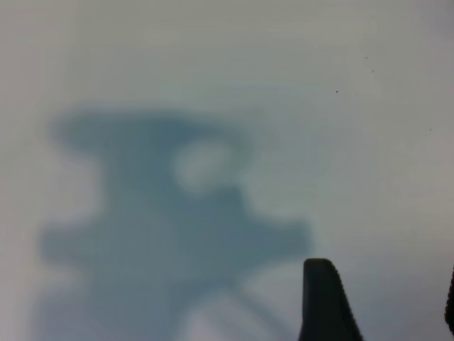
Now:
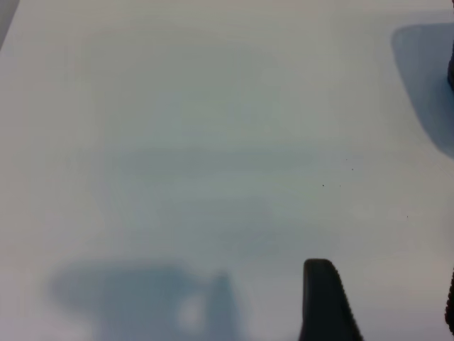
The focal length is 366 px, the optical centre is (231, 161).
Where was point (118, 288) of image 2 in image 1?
[111, 237]
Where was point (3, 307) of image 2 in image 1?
out of view
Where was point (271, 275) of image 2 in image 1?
[277, 225]
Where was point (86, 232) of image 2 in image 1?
[71, 175]
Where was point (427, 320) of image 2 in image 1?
[441, 272]
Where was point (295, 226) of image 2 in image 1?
[306, 170]
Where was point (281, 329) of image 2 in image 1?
[287, 281]
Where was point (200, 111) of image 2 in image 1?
[196, 22]
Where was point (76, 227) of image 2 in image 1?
[58, 169]
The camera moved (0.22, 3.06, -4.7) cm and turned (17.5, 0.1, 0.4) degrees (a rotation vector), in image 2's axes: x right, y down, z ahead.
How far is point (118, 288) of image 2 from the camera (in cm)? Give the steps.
Match in image 1: (111, 237)
Lens distortion: small
Corrected for the turn = (111, 237) rotated by (-17.5, -0.1, -0.4) degrees = (97, 367)
Disparity in y = 367 − 288 = 79 px
Pixels from centre = 367 − 161 = 206 px
Depth = (focal length × move down − pixels from centre × move ahead) ÷ disparity = (366 × 3.06 − 206 × (-4.7)) ÷ 79 = (1119.96 − (-968.2)) ÷ 79 = 2088.16 ÷ 79 = 26.4 cm
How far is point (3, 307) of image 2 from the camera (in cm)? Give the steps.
Match in image 1: out of view, so can't triangulate
Depth by eye ≈ 25.4 cm
